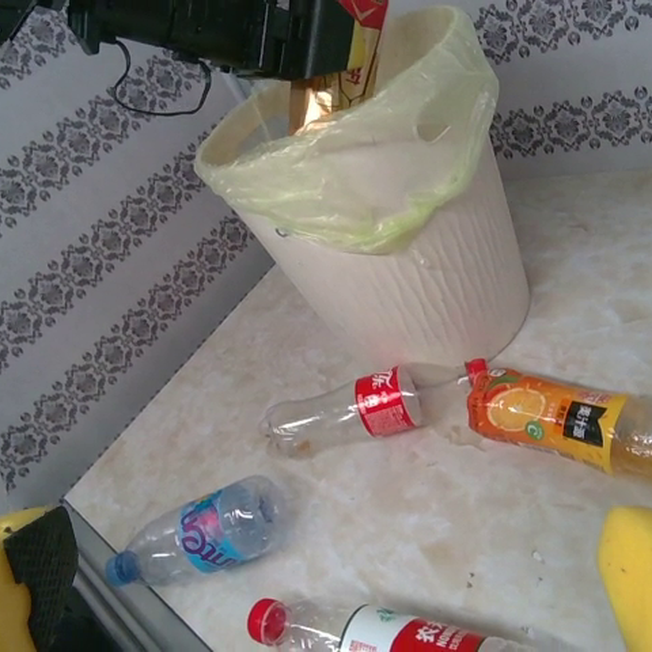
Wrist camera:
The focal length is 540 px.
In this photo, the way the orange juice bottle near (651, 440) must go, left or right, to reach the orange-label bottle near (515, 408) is left.
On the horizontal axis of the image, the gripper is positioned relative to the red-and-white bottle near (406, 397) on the left.
